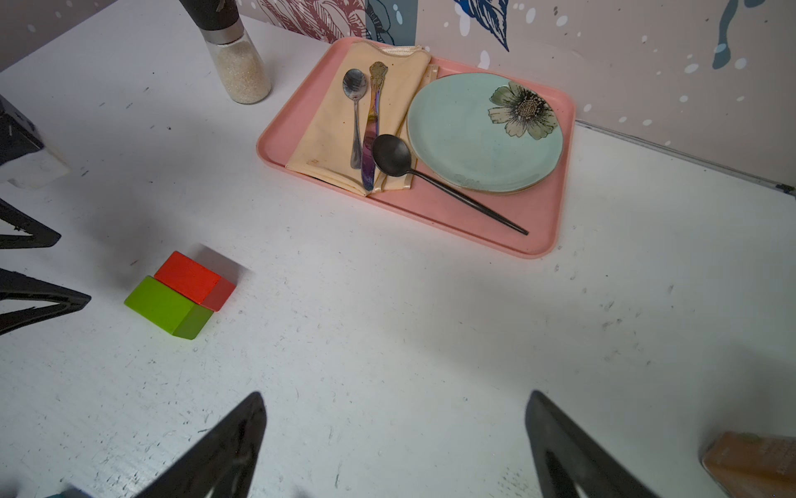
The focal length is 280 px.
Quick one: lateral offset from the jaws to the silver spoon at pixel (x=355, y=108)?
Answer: 6.1cm to the left
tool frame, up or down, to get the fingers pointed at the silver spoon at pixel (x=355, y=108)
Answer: Up
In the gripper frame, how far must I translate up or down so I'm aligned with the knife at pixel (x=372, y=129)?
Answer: 5.1cm up
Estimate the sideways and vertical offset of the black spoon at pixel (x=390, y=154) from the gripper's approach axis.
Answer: 1.0cm to the left, 2.8cm up
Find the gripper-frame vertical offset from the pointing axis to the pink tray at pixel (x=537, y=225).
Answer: 3.6cm down
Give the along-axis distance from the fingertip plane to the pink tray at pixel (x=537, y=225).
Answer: 23.8cm
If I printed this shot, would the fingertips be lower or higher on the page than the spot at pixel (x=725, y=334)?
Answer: Lower
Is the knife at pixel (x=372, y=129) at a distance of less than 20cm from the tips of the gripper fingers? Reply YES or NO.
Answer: NO
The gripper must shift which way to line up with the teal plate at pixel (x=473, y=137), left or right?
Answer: Right
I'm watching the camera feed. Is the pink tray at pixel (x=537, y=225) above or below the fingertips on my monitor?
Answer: Above
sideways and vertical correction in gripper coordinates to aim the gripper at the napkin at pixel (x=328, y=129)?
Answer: 9.3cm to the left, 5.2cm up
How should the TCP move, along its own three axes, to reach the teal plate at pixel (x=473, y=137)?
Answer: 9.9cm to the right, 4.3cm up, 32.9cm forward
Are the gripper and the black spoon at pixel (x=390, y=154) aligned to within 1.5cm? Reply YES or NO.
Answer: NO
